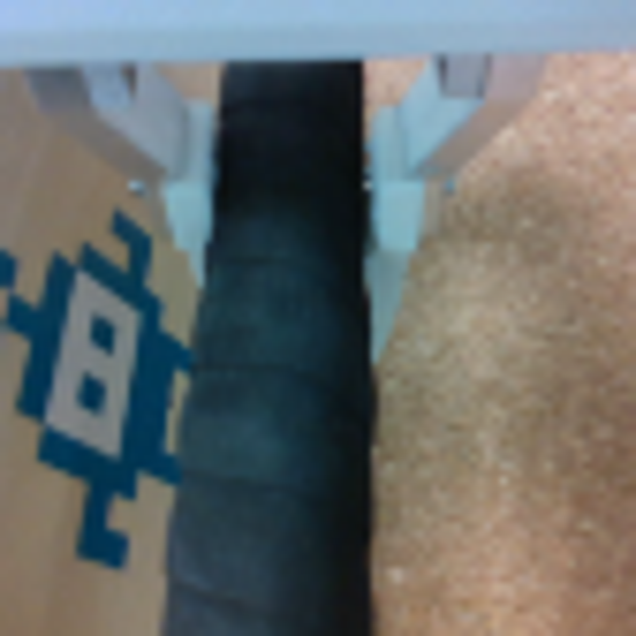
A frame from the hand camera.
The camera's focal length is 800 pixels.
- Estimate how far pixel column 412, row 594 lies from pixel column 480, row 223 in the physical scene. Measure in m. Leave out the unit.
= 0.133
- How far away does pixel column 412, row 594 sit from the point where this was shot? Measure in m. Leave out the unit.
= 0.246
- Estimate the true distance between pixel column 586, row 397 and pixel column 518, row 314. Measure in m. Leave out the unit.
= 0.037
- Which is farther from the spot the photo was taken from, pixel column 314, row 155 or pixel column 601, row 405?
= pixel column 601, row 405
